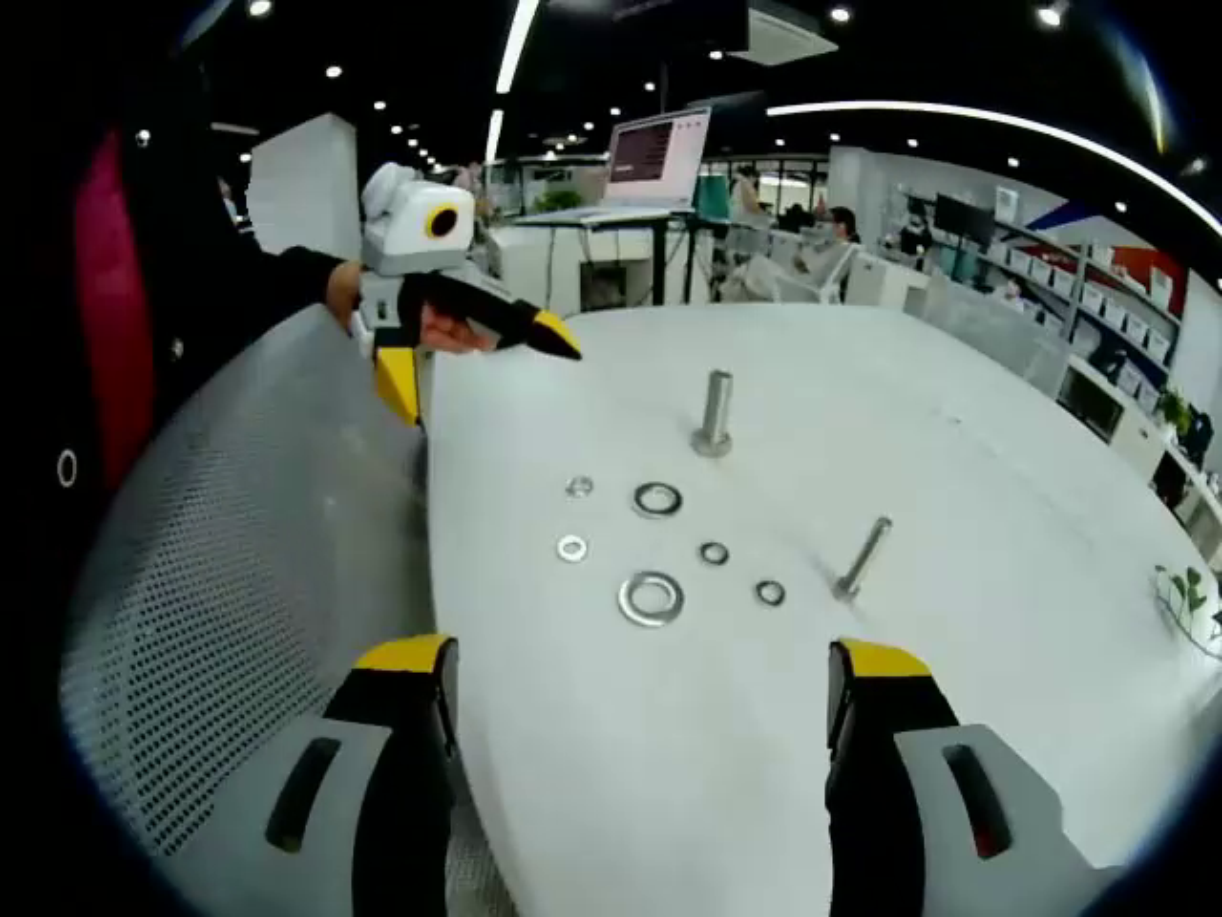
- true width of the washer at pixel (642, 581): 35 mm.
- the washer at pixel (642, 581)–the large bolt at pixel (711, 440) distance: 138 mm.
